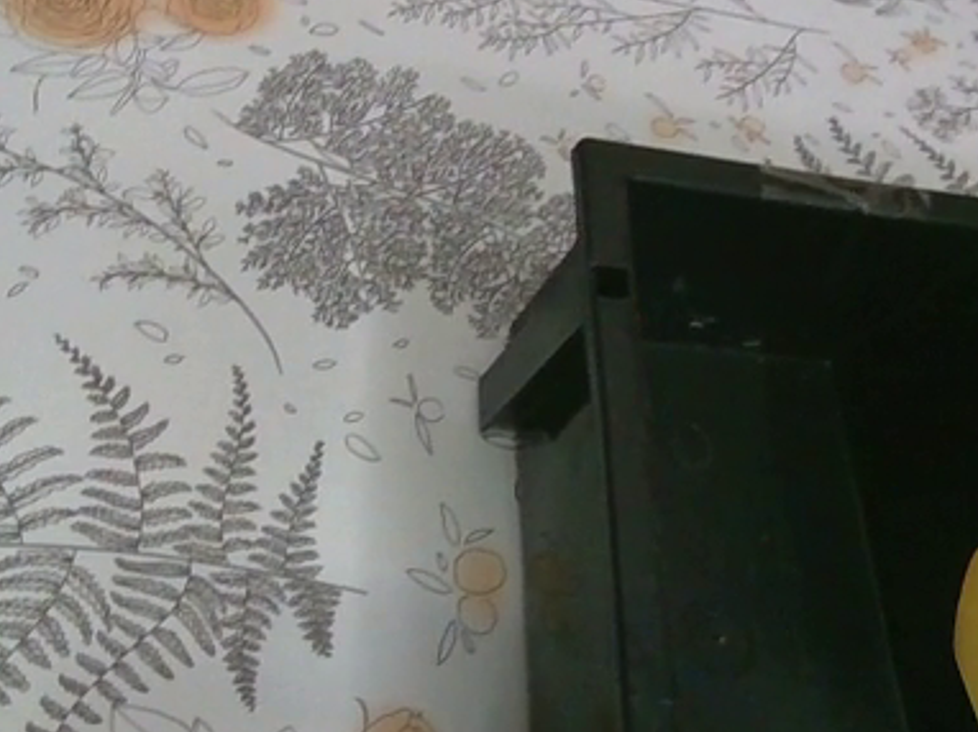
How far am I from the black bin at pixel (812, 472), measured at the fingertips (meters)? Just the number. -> 0.208
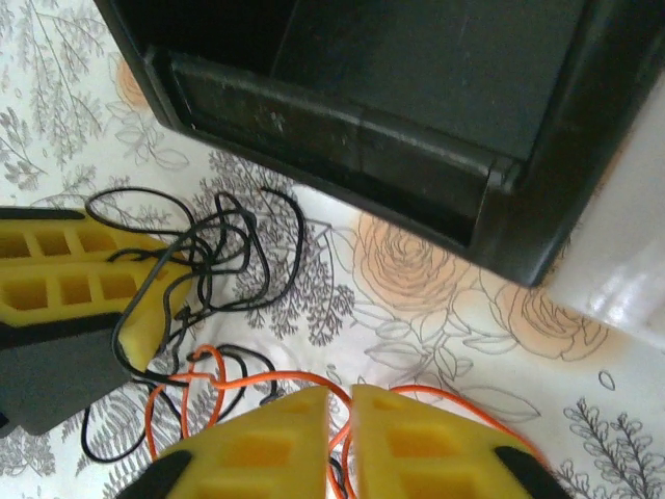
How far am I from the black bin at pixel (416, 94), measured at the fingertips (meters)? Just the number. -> 0.090
